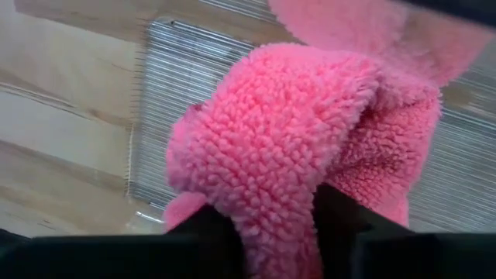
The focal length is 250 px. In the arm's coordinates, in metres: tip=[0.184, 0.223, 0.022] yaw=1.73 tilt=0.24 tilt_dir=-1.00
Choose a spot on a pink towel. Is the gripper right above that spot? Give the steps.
Pink towel: pixel (276, 193)
Where the gripper would land: (277, 182)
Gap right in the image: about 0.004 m
Gap up in the image: about 0.019 m, ignoring height (the point only appears below the landing spot because of the viewpoint)
Image right, in the arm's axes = (cos(yaw), sin(yaw)) = (cos(1.73), sin(1.73)) = (-0.159, 0.987)
Image up, in the arm's axes = (-sin(yaw), cos(yaw)) = (-0.987, -0.159)
Move = gap right * image right + gap up * image up = 0.004 * (-0.159, 0.987) + 0.019 * (-0.987, -0.159) = (-0.019, 0.001) m
Goal = tip + move = (0.184, 0.223) + (-0.019, 0.001) = (0.165, 0.224) m
Length of the move = sqrt((-0.019)^2 + 0.001^2) = 0.019 m
Lined up (within 0.02 m)? 0.019 < 0.02, so yes
